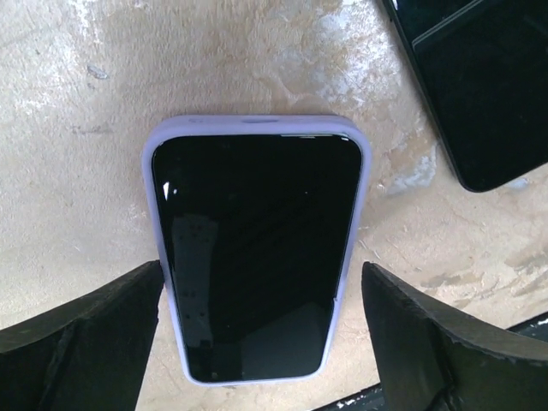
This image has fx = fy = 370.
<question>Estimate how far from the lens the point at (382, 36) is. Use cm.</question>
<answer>11.0 centimetres</answer>
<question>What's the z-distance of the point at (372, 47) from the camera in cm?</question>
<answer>11.2 centimetres</answer>
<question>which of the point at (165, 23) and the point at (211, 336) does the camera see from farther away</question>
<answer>the point at (211, 336)</answer>
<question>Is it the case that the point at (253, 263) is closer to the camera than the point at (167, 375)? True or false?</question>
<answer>true</answer>
